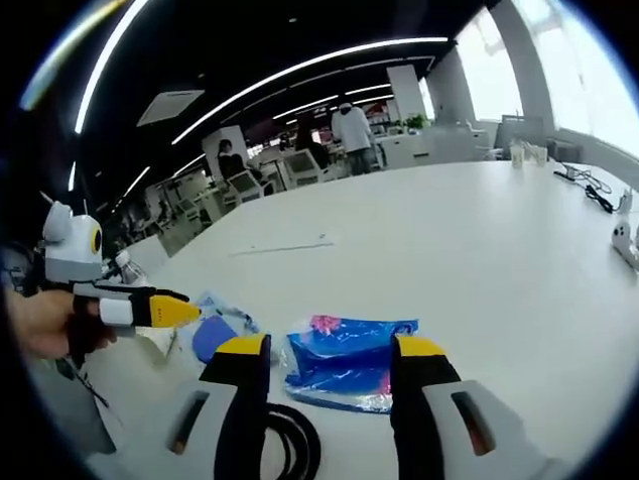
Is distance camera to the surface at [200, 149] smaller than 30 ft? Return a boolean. True
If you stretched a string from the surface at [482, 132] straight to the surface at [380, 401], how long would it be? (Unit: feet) About 9.9 ft apart.
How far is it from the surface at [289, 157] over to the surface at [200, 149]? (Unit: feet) I get 13.4 ft.
